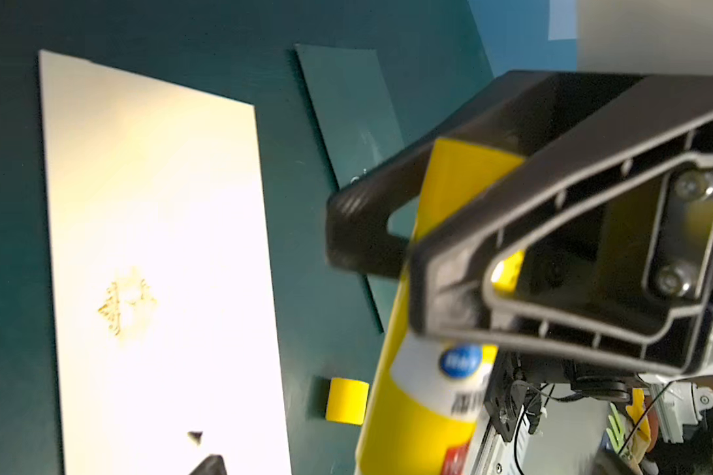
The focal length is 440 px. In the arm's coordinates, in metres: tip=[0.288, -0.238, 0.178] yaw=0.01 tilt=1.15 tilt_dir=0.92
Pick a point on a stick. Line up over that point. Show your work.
Stick: at (413, 434)
Where the gripper would land: (401, 450)
Error right in the picture ≈ 0.002 m
Error up in the picture ≈ 0.003 m
Picture right, in the arm's axes = (cos(yaw), sin(yaw)) = (cos(0.01), sin(0.01)) = (1.000, 0.010)
Picture up, in the arm's axes = (-sin(yaw), cos(yaw)) = (-0.010, 1.000)
Move = error right · picture right + error up · picture up = 0.002 · (1.000, 0.010) + 0.003 · (-0.010, 1.000) = (0.002, 0.003) m
Target = tip + move = (0.288, -0.238) + (0.002, 0.003) = (0.290, -0.235) m
Length of the move = √(0.002² + 0.003²) = 0.004 m
Lined up to begin with (within 0.02 m)? 0.004 < 0.02, so yes
